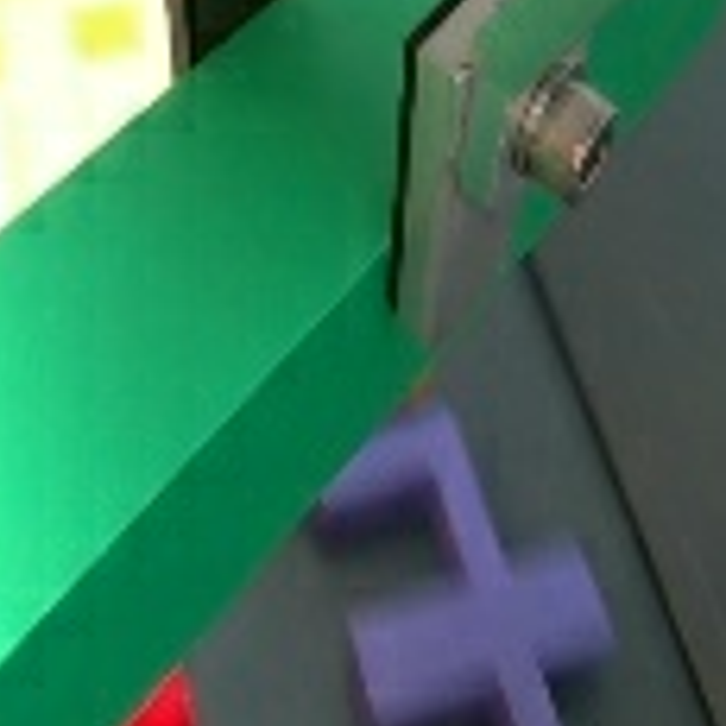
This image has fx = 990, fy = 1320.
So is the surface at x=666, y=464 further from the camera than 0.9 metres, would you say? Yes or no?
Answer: No.
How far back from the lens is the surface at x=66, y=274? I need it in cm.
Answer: 13.2 centimetres.
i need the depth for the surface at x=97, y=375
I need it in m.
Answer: 0.125 metres.
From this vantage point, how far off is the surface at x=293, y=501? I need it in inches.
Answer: 5.8 inches.
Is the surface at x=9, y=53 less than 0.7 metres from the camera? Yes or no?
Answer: Yes.
